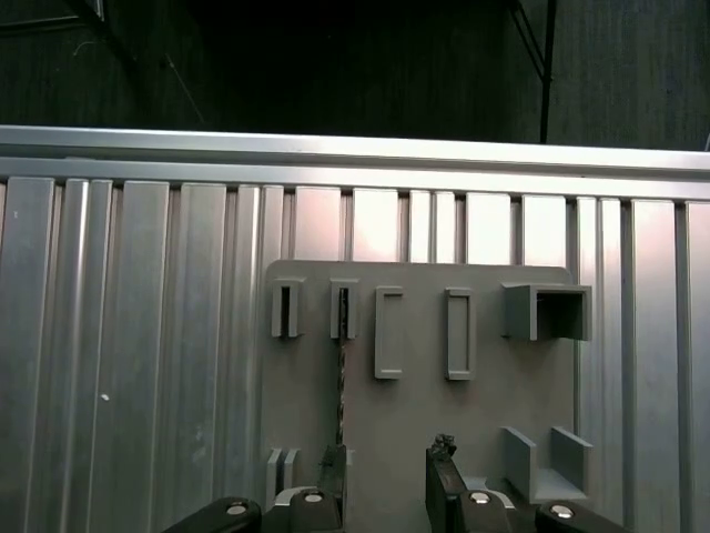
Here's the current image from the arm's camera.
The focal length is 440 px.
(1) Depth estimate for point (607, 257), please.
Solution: From the viewpoint of this photo, point (607, 257) is 0.306 m away.
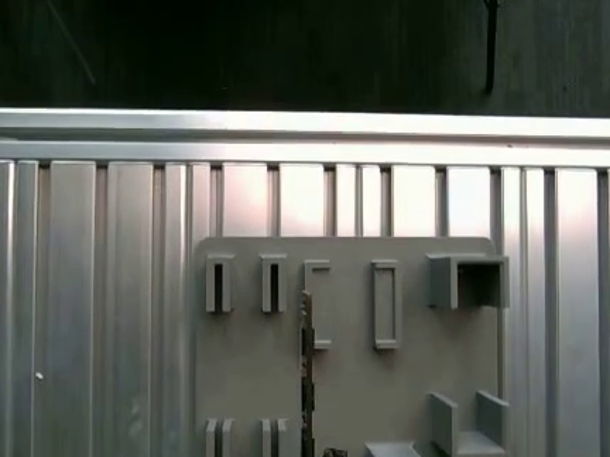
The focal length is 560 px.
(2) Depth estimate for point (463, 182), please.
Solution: From the viewpoint of this photo, point (463, 182) is 0.402 m away.
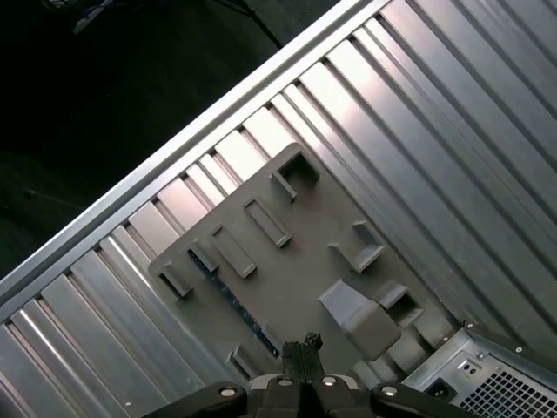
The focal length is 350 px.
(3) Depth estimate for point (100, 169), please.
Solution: From the viewpoint of this photo, point (100, 169) is 1.160 m away.
